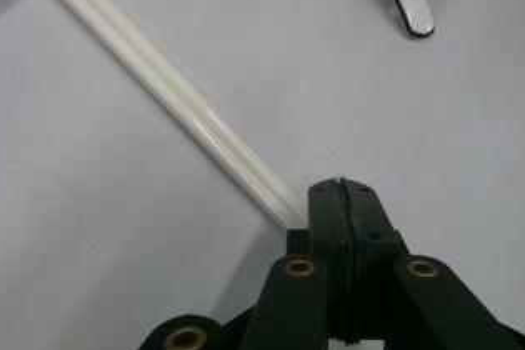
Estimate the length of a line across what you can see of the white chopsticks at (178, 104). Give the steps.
True size ≈ 1.3 cm
Opposite edges: (170, 113), (194, 89)
Size in the image = √((194 - 170)² + (113 - 89)²) = 34 px
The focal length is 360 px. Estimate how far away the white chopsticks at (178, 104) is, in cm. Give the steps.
Depth = focal length × true size / size in the image = 360 × 1.3 / 34 = 13.8 cm
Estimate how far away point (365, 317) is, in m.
0.078
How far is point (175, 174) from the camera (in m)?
0.123
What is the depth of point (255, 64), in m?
0.152
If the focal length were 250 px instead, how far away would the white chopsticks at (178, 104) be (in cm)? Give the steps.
Depth = focal length × true size / size in the image = 250 × 1.3 / 34 = 9.6 cm
